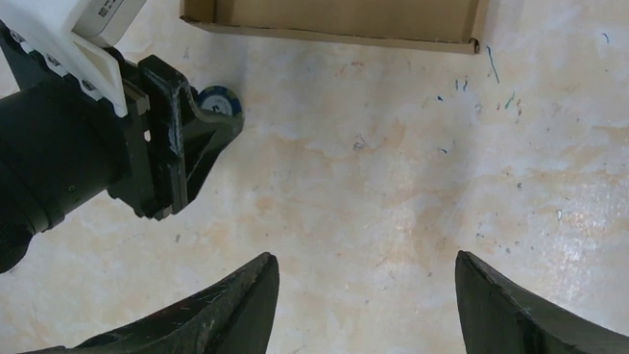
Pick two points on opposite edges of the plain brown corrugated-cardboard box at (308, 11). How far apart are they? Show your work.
True span: about 20.0 cm
Endpoints: (181, 11), (486, 11)
Apparent span = 486 - 181 = 305 px
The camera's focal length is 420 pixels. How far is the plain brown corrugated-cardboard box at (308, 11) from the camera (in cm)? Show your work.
Distance from the camera = focal length * true span / apparent span = 420 * 20.0 / 305 = 27.5 cm
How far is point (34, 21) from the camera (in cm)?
14.3
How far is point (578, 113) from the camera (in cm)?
25.3
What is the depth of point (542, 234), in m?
0.27
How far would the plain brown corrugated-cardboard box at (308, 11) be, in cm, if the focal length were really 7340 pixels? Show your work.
Distance from the camera = focal length * true span / apparent span = 7340 * 20.0 / 305 = 481.3 cm
